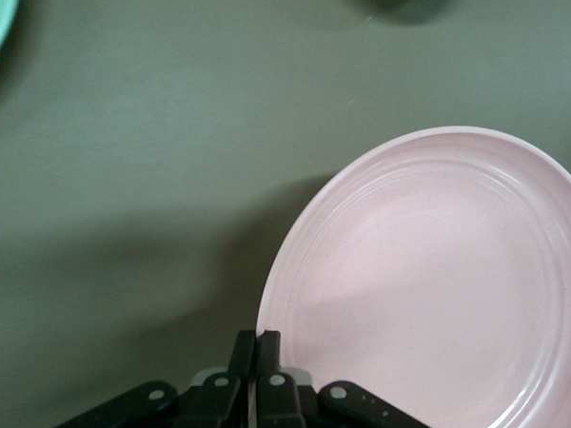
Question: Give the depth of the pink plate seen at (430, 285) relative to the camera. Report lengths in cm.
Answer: Approx. 18.2 centimetres.

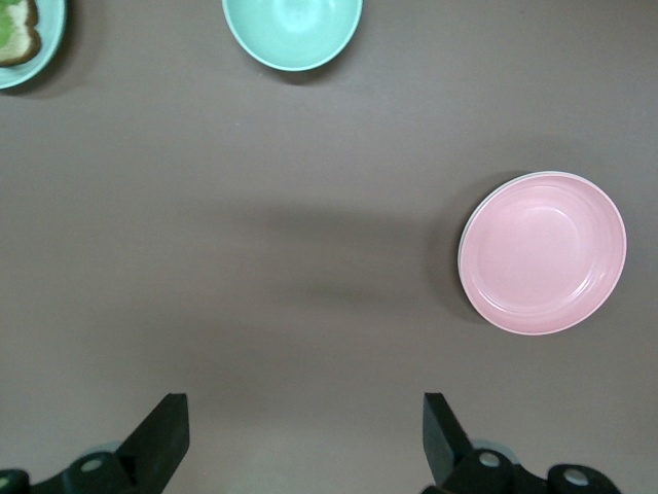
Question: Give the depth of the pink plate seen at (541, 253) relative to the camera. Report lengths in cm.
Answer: Approx. 48.7 centimetres.

